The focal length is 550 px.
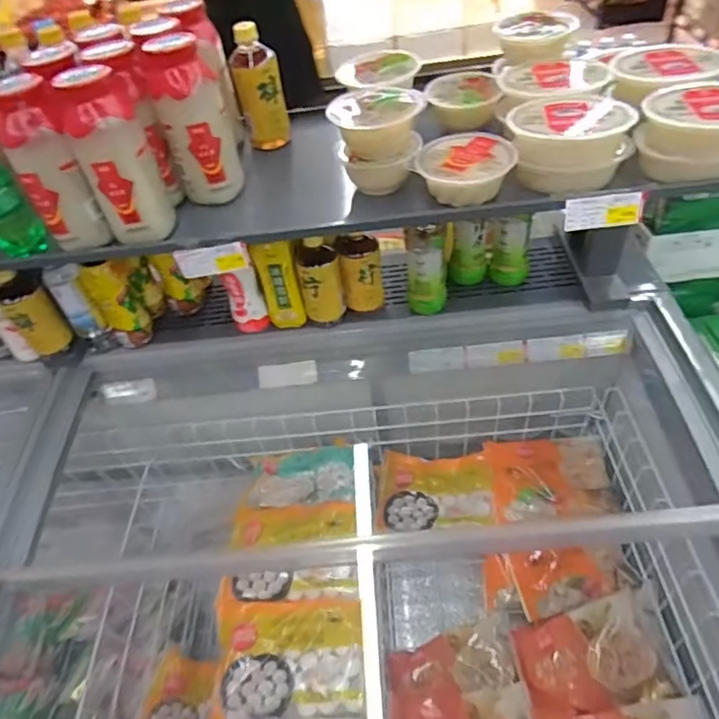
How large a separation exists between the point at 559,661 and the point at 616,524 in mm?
234

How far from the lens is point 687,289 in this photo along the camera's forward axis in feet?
3.992

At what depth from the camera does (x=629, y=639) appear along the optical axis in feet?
2.652

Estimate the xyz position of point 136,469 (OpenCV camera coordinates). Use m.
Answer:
(-0.468, 0.232, 1.148)

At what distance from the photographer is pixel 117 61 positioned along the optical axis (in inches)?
26.27

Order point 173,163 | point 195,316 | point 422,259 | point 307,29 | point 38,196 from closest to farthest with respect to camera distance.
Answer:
point 38,196, point 173,163, point 422,259, point 195,316, point 307,29

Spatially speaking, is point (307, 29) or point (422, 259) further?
point (307, 29)

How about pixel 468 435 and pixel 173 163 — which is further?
pixel 468 435

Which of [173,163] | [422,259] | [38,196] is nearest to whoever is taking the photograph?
[38,196]

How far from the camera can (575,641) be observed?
81.6cm

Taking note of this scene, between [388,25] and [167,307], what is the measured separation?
2069 millimetres

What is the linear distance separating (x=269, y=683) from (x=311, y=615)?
0.106 metres

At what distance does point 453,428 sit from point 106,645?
881 mm

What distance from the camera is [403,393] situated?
1008 millimetres

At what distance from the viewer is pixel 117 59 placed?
666mm

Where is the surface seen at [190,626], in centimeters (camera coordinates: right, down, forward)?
(-37.9, 59.8, 122.4)

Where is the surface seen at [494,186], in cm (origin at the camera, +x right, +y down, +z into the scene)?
(17.0, -21.9, 68.9)

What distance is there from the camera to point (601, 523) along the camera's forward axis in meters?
0.751

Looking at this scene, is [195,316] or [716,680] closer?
[716,680]

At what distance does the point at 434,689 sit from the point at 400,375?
511 millimetres

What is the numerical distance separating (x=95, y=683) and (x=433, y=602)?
2.425 ft

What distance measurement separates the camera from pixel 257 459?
3.526 feet

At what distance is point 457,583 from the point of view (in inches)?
39.95
